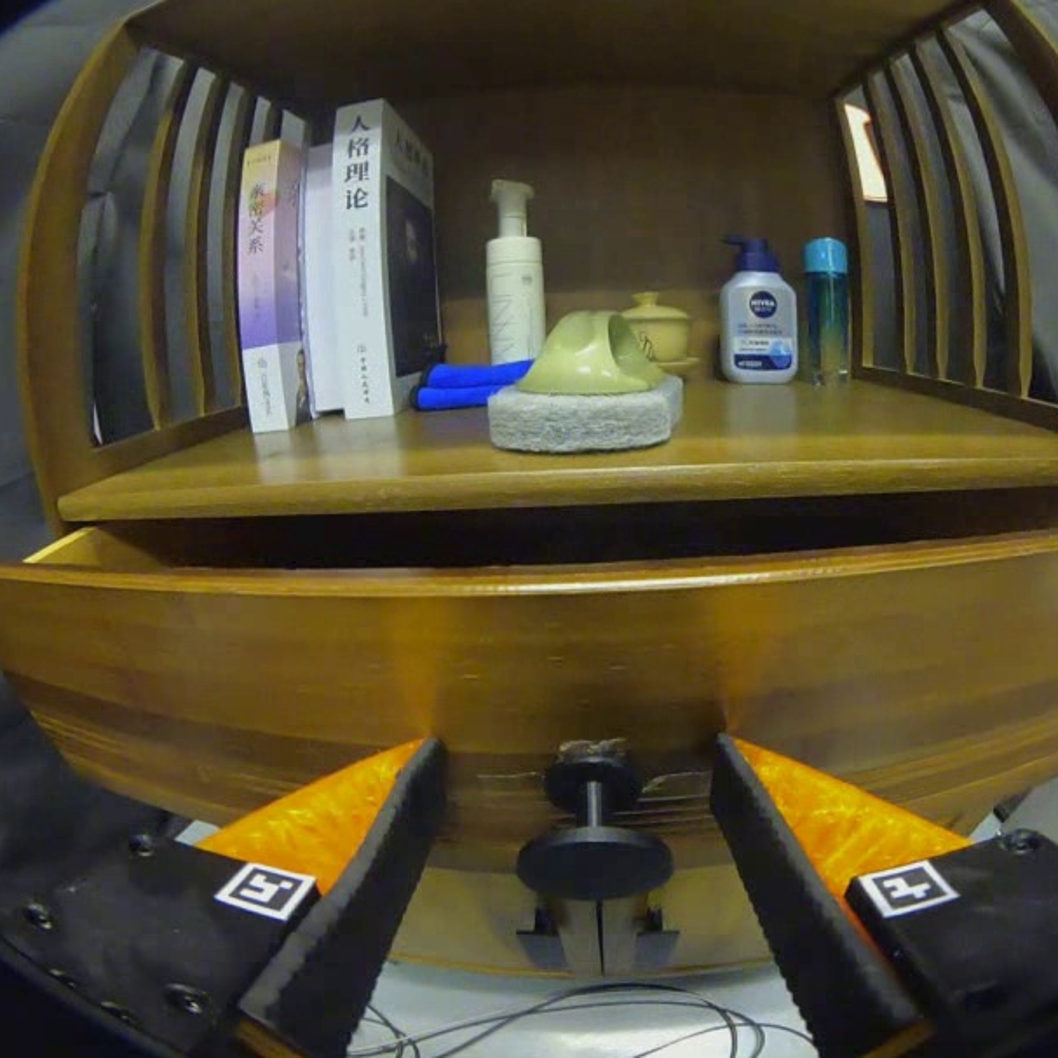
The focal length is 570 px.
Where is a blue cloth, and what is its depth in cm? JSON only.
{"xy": [447, 377], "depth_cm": 35.1}
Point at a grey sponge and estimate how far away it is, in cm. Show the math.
Pixel: (541, 420)
Edge pixels: (488, 422), (680, 410)
Size in pixels = √((680 − 488)² + (422 − 410)²) = 192 px
True size ≈ 7.5 cm
Depth = focal length × true size / size in pixels = 570 × 7.5 / 192 = 22.3 cm
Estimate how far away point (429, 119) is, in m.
0.404
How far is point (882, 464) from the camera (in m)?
0.189
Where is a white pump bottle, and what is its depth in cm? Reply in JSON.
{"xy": [516, 251], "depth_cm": 37.1}
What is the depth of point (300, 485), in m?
0.197
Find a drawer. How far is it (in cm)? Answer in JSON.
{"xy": [928, 638], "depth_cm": 12.9}
